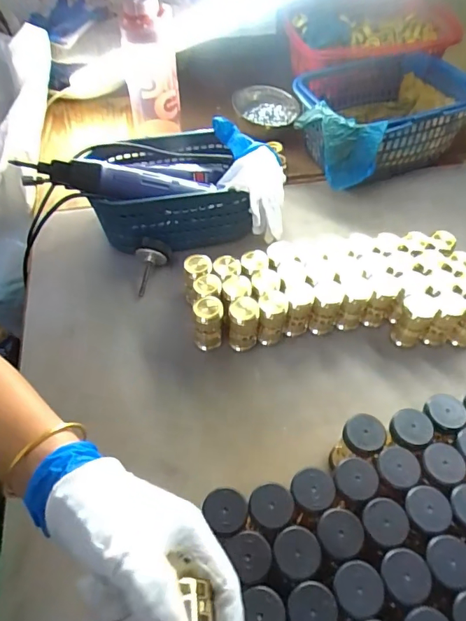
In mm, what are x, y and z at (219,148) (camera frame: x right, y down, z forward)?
(-18, -219, 614)

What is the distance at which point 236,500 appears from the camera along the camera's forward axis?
0.345m

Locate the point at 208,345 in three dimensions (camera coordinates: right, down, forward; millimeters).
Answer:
(-27, 38, 505)

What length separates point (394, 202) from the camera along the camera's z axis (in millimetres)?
652

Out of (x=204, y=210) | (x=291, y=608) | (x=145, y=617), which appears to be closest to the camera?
(x=145, y=617)

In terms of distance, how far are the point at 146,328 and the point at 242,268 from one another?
129 mm

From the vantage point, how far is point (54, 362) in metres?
0.486

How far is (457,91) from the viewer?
0.755 metres

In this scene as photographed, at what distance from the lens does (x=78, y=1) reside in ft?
2.759

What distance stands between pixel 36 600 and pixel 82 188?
415 mm

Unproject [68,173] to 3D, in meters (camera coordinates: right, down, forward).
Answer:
(-0.189, -0.158, 0.523)

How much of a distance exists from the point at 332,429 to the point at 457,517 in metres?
0.139

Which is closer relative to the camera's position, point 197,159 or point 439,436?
point 439,436

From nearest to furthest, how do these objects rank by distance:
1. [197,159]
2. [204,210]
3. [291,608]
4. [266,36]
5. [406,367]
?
[291,608] → [406,367] → [204,210] → [197,159] → [266,36]

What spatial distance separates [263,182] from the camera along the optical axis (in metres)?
0.541

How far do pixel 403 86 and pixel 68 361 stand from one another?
0.661 m

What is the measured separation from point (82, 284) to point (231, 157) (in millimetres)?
255

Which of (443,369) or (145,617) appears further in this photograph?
(443,369)

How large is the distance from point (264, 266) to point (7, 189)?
0.405 metres

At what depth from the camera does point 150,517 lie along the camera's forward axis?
0.805ft

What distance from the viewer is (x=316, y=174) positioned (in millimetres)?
697

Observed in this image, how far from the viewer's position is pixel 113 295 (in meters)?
0.549
